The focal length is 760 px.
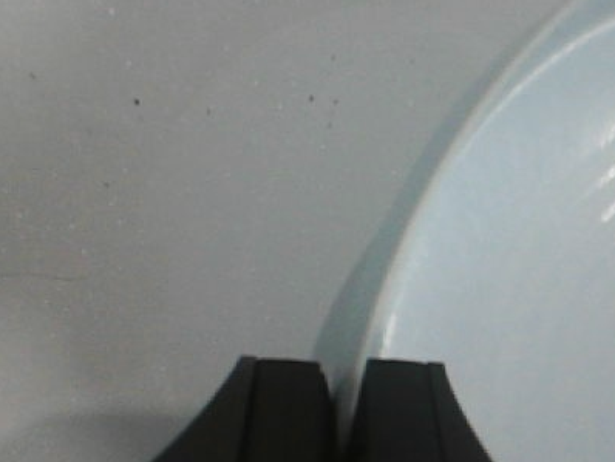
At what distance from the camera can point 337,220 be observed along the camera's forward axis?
0.183 m

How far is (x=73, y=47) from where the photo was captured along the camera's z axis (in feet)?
0.512

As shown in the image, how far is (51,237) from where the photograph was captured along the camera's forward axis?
158mm

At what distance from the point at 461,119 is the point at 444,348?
7.5 centimetres

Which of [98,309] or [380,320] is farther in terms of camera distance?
[98,309]

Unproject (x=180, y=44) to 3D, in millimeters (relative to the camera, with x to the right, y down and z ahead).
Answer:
(-27, -40, 164)

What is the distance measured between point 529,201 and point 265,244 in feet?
0.207

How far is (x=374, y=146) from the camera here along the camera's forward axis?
0.185m

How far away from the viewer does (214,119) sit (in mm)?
169

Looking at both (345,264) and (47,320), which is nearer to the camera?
(47,320)

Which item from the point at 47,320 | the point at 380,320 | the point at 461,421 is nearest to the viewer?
the point at 461,421

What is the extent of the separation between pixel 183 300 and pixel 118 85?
0.048 meters

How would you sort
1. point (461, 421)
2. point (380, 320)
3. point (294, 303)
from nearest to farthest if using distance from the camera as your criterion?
point (461, 421)
point (380, 320)
point (294, 303)

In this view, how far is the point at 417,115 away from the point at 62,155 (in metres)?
0.084

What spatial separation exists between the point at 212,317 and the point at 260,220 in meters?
0.025

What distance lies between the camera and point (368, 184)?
0.185 metres

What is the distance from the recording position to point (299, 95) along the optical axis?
0.577 ft

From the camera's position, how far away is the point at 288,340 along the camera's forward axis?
182 millimetres

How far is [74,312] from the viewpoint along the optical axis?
6.36 inches

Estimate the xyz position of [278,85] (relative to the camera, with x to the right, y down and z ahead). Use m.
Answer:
(-0.006, -0.033, 0.174)

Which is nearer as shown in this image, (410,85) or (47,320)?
(47,320)

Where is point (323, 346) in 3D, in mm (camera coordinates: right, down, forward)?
(4, 29, 186)
